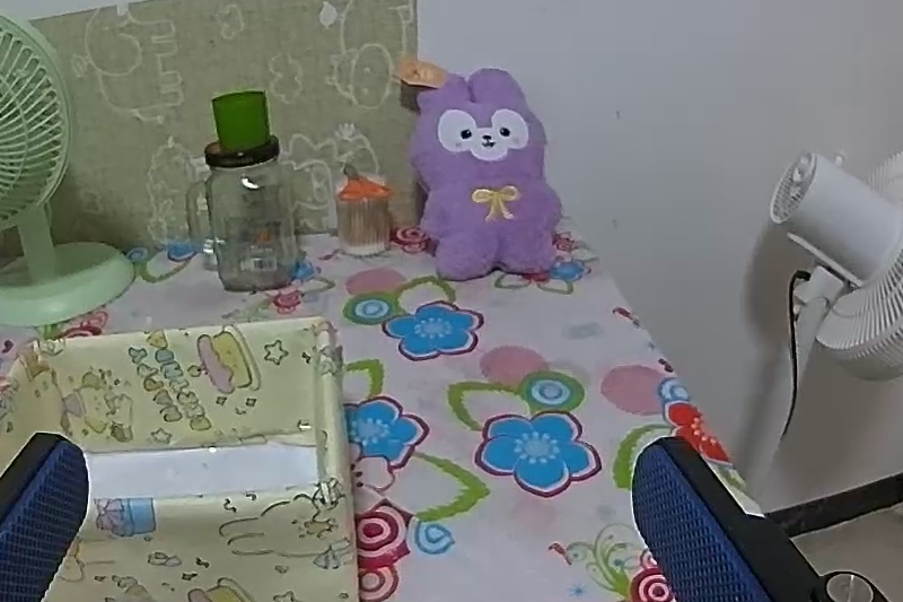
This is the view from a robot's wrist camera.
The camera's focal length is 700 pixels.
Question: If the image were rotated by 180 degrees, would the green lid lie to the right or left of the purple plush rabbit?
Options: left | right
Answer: right

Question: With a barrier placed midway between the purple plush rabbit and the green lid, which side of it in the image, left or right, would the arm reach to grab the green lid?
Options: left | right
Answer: left

